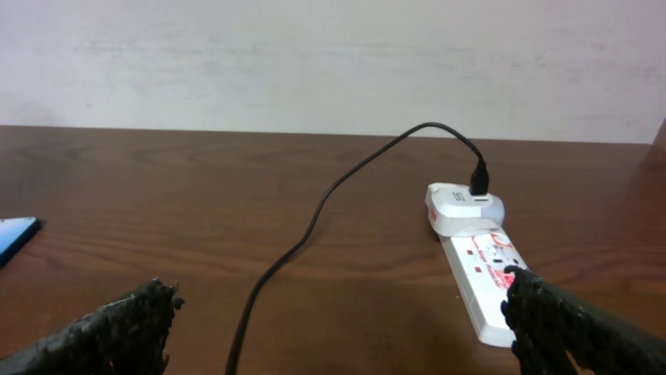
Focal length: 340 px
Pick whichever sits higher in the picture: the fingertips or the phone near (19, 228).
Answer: In the picture, the phone near (19, 228) appears higher than the fingertips.
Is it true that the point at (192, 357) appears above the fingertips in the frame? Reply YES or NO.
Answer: NO.
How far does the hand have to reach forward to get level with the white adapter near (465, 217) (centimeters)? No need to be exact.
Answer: 22 centimeters along the approach axis.
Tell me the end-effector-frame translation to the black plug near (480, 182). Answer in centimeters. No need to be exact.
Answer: Measured from the fingertips in the end effector's frame, the black plug near (480, 182) lies 15 centimeters to the right, 7 centimeters down and 24 centimeters forward.
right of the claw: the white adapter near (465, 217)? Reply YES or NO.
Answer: YES
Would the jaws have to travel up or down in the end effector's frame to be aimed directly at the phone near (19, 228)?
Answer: In the gripper's frame, the vertical direction toward the phone near (19, 228) is down.
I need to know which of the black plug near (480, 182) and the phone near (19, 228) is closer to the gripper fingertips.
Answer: Closer one's the black plug.
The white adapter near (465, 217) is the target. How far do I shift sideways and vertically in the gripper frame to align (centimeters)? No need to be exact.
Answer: It's 13 centimeters to the right and 9 centimeters down.
